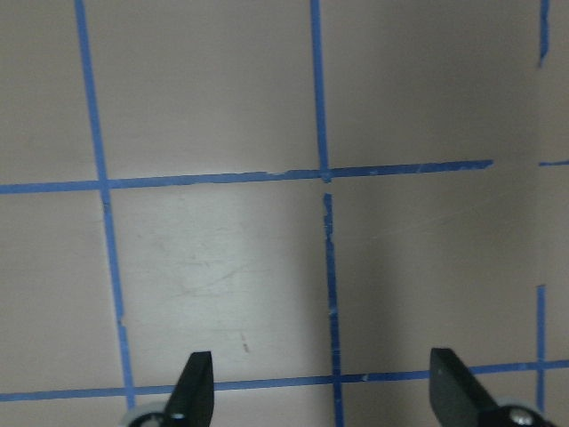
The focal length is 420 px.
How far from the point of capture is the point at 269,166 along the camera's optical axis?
43.5 centimetres

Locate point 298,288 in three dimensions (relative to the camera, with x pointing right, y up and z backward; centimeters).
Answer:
(0.7, -8.3, -45.7)

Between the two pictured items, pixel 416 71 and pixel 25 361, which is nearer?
pixel 416 71

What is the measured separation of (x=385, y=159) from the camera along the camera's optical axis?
43.9cm

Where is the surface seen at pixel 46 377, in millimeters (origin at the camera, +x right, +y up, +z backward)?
(-273, -184, -462)

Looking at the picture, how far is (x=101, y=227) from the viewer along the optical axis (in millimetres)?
438

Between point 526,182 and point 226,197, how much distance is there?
324 mm

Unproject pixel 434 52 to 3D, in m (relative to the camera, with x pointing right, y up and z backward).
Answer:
(0.146, 0.163, -0.424)

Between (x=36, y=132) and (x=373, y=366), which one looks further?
(x=373, y=366)

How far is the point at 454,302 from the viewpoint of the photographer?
467 millimetres

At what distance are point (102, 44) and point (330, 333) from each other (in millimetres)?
383

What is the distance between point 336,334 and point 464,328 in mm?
146

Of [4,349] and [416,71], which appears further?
[4,349]

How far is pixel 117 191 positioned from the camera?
1.419 feet

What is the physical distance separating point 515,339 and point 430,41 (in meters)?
0.34

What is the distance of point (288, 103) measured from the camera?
0.43 metres

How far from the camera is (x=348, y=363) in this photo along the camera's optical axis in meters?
0.47

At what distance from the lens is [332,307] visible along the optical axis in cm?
46.2

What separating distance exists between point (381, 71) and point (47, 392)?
505mm

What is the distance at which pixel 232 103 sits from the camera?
42.3 centimetres

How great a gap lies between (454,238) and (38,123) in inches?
17.78
